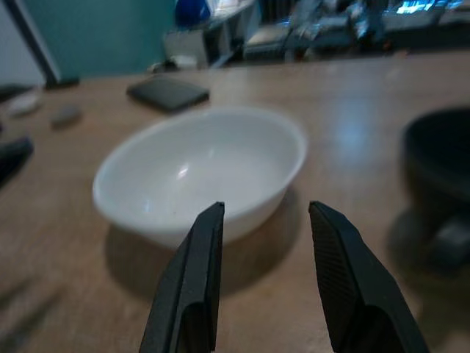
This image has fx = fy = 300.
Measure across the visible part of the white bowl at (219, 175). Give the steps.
True size ≈ 15.1 cm
Edges: (93, 188), (300, 167)
Apparent size = √((300 − 93)² + (188 − 167)²) = 208 px
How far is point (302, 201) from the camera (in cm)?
22.9
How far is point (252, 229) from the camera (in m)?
0.21
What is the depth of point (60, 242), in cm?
24.7
